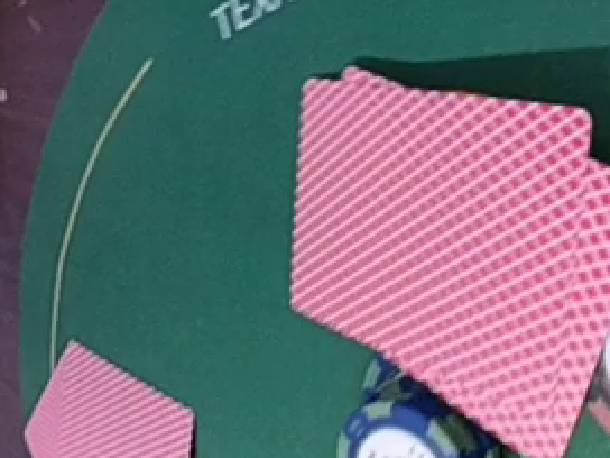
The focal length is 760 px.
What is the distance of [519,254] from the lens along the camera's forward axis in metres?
0.147

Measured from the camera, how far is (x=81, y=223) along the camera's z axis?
0.966ft

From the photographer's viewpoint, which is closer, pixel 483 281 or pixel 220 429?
pixel 483 281

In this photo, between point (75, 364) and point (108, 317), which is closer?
point (108, 317)

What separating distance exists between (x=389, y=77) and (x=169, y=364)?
134 mm

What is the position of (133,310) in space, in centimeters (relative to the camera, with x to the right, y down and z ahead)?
(-6.2, 3.0, 27.2)

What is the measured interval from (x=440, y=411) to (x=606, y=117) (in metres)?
0.075

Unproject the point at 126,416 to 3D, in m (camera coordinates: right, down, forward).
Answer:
(-0.068, 0.072, 0.281)

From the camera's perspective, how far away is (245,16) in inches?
8.42

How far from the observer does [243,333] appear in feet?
0.755

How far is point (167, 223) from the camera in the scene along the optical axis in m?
0.252

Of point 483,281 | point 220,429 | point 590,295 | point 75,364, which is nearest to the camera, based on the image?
point 590,295

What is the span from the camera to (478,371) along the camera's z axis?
0.520ft

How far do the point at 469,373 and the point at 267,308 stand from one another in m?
0.075

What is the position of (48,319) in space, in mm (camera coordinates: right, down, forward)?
(-114, 42, 327)

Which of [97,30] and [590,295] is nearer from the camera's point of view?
[590,295]

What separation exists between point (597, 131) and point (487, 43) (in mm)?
32

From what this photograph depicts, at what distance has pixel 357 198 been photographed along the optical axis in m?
0.187

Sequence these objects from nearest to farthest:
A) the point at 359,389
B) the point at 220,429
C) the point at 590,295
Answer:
the point at 590,295
the point at 359,389
the point at 220,429

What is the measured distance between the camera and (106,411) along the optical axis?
0.291 meters

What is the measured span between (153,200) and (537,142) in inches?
5.87

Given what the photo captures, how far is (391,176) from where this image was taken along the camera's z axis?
0.579 ft
